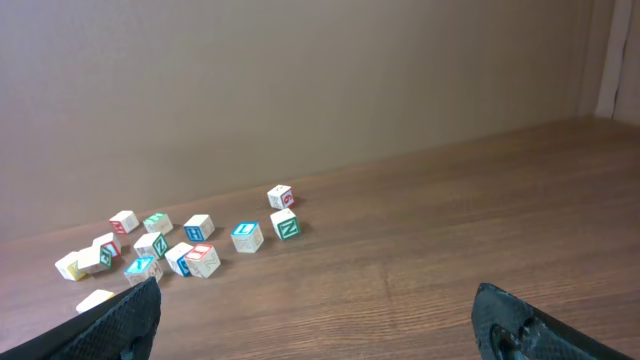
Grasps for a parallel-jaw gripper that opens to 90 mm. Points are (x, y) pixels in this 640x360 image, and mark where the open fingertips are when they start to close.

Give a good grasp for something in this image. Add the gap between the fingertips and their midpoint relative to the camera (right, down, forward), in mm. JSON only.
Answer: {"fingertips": [[262, 228], [313, 229]], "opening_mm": 81, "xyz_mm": [-43, 71, 467]}

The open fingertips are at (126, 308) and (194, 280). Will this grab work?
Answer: No

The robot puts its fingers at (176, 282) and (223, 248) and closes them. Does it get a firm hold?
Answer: Yes

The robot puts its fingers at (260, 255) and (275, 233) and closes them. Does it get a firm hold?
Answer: No

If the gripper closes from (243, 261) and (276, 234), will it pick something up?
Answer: No

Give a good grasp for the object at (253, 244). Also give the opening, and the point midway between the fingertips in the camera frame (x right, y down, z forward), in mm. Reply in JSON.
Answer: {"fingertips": [[229, 241], [271, 243]], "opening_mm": 72, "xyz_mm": [-94, 89, 455]}

